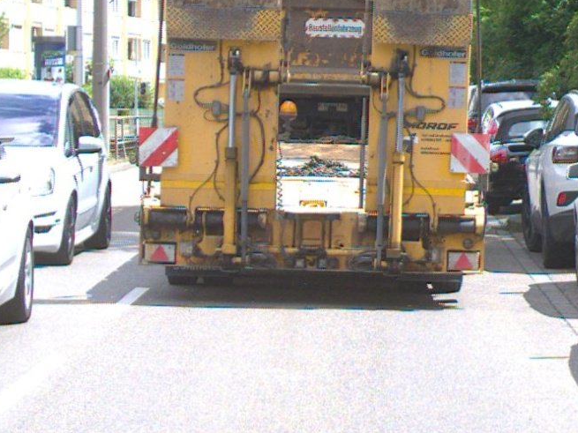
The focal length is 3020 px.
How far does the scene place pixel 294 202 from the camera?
21644mm

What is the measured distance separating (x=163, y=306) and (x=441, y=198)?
2191 mm

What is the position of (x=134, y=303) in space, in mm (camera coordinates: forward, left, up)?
(22092, 1126, -634)

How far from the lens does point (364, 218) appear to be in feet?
71.5

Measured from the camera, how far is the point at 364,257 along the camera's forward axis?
21.7 meters

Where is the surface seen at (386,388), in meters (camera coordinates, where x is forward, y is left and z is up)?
(16.42, -0.53, -0.93)

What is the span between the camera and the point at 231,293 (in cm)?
2345

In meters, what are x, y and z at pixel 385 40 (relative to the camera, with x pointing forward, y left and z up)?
(32.68, -1.04, 1.90)

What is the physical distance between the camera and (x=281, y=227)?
21.8 metres

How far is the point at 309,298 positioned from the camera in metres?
23.3

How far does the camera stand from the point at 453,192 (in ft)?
71.1

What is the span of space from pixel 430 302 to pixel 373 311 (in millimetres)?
1311

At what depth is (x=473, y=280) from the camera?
21898 mm

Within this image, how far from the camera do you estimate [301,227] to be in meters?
21.8
